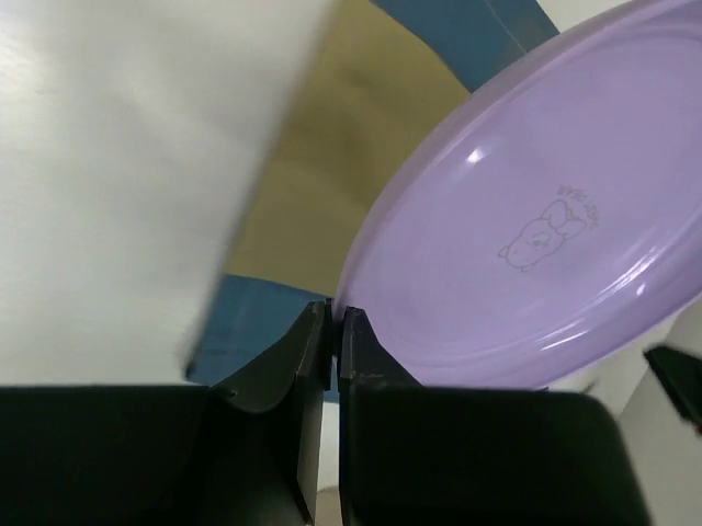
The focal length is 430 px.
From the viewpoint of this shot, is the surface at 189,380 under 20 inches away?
yes
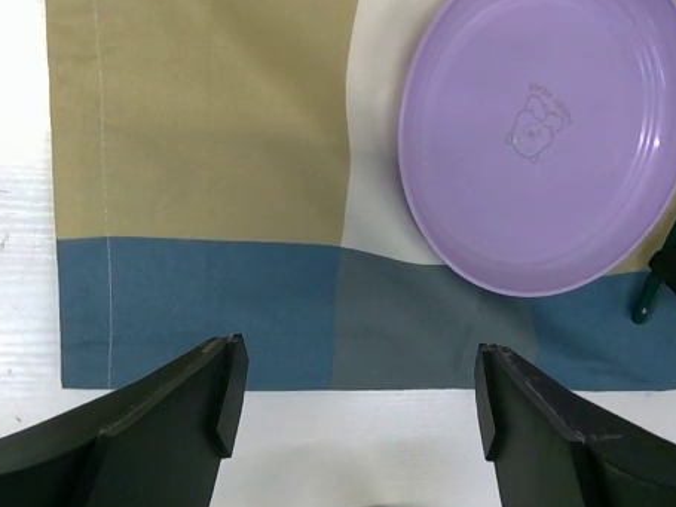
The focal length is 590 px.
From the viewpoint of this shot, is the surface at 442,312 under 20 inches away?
yes
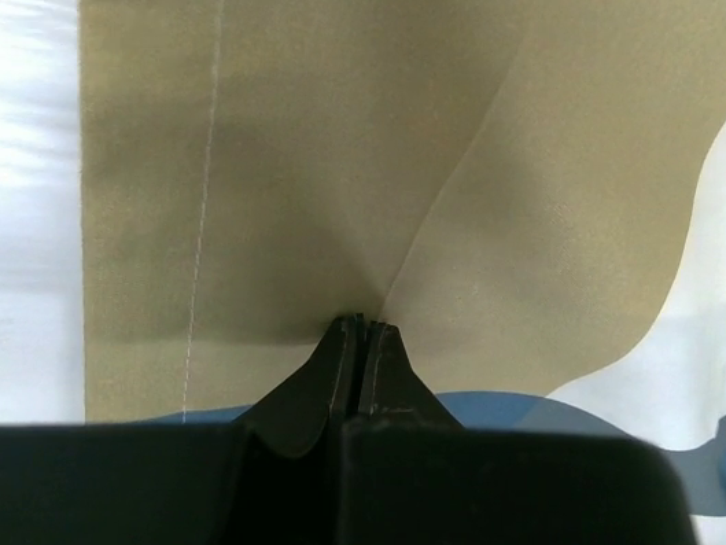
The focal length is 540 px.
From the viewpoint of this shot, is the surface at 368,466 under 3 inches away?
yes
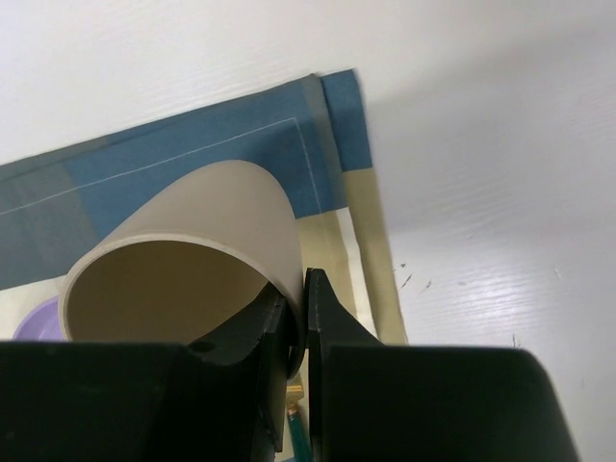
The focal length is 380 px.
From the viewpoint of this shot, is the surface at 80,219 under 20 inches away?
yes
